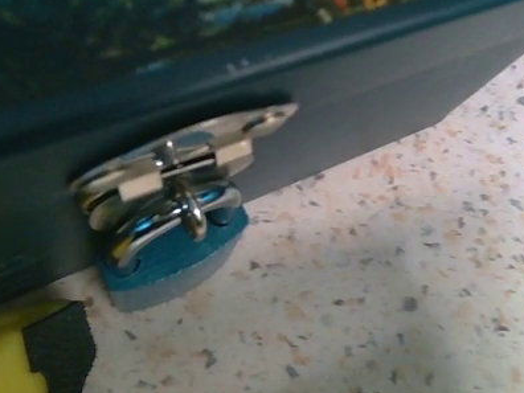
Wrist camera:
Depth aside, aligning with the small silvery metal padlock at pixel [164, 203] needs a move of 2.4 cm to the left and 3.3 cm up.
In this image, the depth of the small silvery metal padlock at pixel [164, 203] is roughly 7.2 cm.
